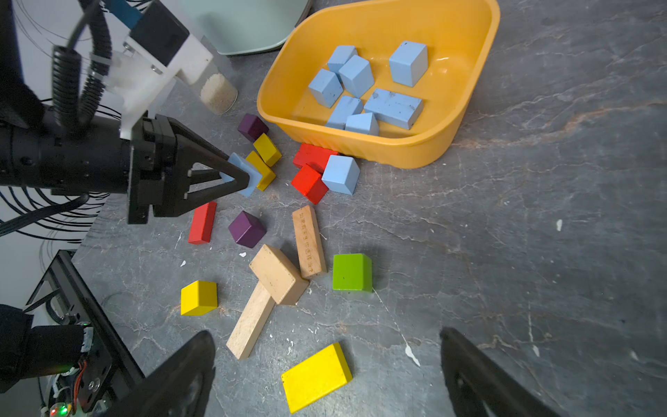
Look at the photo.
The yellow plastic tub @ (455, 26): lateral and vertical shift needed to align the TCP in inches? Number only. Use signs: + is right and up. [+5.0, +5.3]
How far do the fingertips need to slide left or right to match up with the green block @ (353, 267) in inches? Number only. Count right as positive. +0.9
how far is the red block @ (306, 181) away from the gripper tips
[inches] Number only. 7.5
How far in front of the tool tip does the green block @ (353, 267) sit along the approach axis, ignoring sideways offset in inches? Number only. 4.0
